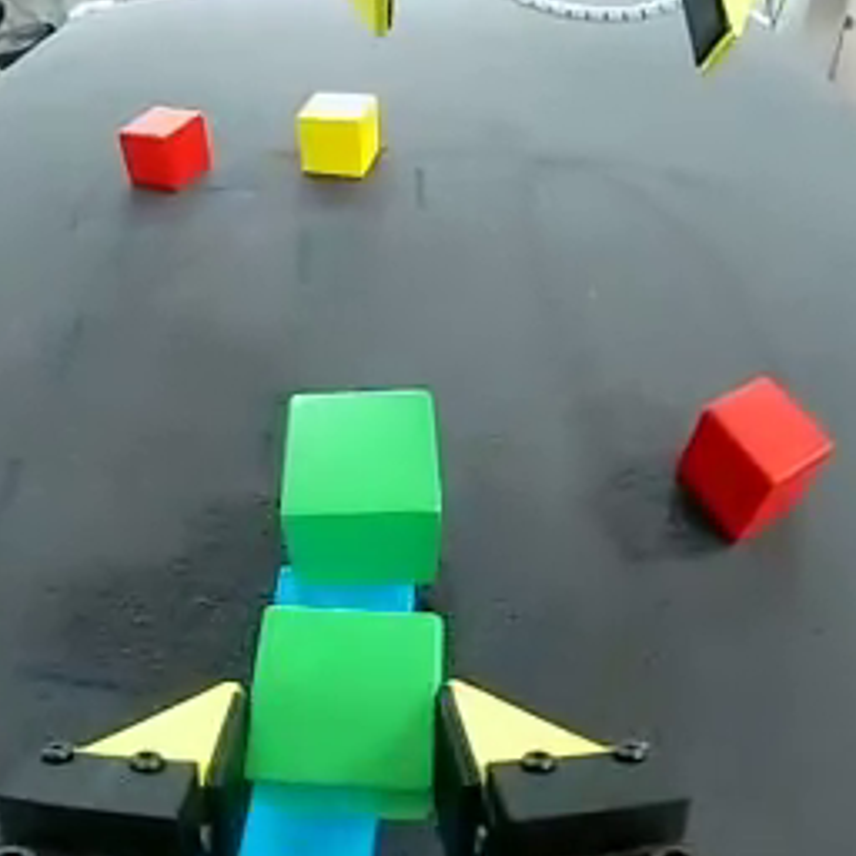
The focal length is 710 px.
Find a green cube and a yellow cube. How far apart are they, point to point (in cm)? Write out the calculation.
Green cube: pixel (362, 463), depth ≈ 13.6 cm
Yellow cube: pixel (342, 125), depth ≈ 29.6 cm
Difference in the image plane ≈ 14.2 cm
Depth difference = 29.6 - 13.6 = 16.0 cm
Straight-line distance = sqrt(difference in the image plane^2 + depth difference^2) = sqrt(14.2^2 + 16.0^2) = 21.4 cm
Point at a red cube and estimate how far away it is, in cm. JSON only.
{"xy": [757, 453], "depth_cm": 16.4}
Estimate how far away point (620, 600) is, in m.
0.17
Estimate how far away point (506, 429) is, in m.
0.21
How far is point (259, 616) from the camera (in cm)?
17.9
